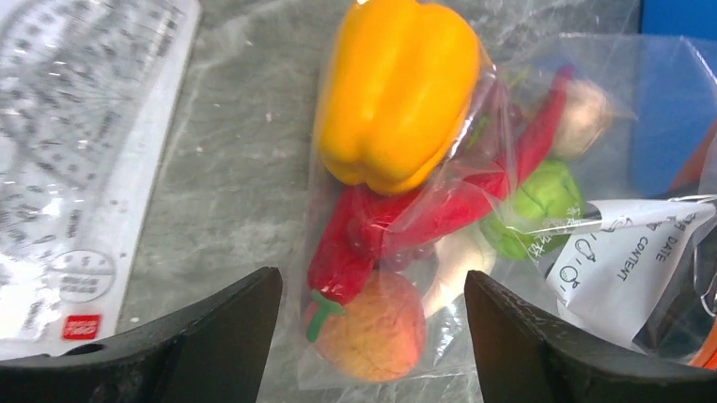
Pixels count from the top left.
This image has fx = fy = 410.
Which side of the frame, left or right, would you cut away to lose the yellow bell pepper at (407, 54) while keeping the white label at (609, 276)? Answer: left
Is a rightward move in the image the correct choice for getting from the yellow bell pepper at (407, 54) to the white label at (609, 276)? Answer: yes
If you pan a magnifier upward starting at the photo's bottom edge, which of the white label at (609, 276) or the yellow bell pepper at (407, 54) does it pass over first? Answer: the white label
